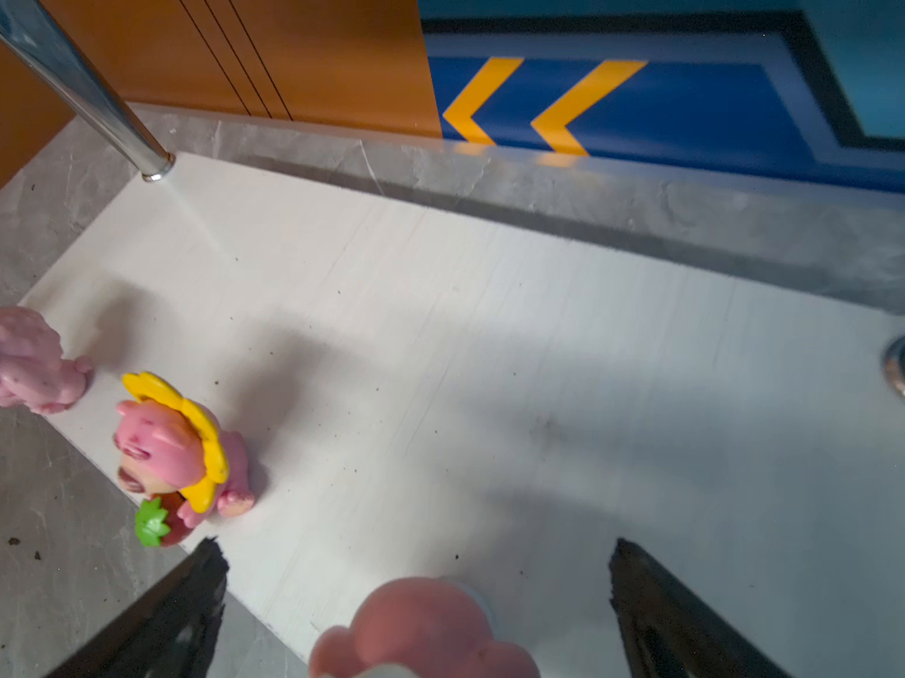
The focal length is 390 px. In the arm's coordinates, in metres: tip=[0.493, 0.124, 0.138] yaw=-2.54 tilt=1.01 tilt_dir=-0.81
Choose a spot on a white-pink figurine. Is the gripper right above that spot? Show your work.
White-pink figurine: pixel (428, 629)
Going straight down, the gripper lands at: (451, 567)
Error right in the picture ≈ 0.002 m
Error up in the picture ≈ -0.013 m
Picture right, in the arm's axes = (cos(yaw), sin(yaw)) = (cos(-2.54), sin(-2.54)) = (-0.824, -0.566)
Picture up, in the arm's axes = (-sin(yaw), cos(yaw)) = (0.566, -0.824)
Move = error right × picture right + error up × picture up = 0.002 × (-0.824, -0.566) + (-0.013) × (0.566, -0.824) = (-0.009, 0.010) m
Goal = tip + move = (0.493, 0.124) + (-0.009, 0.010) = (0.484, 0.134) m
Distance to move = √((-0.009)² + 0.010²) = 0.013 m
Lined up (within 0.02 m)? 0.013 < 0.02, so yes
